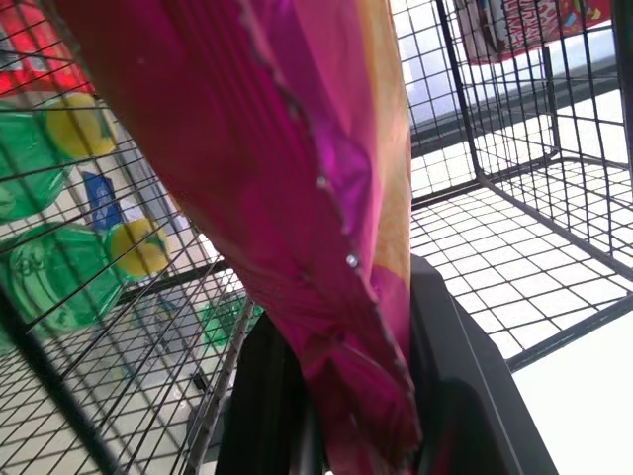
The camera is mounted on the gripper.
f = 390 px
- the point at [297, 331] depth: 0.061 m
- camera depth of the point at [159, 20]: 0.043 m
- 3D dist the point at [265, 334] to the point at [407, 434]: 0.028 m
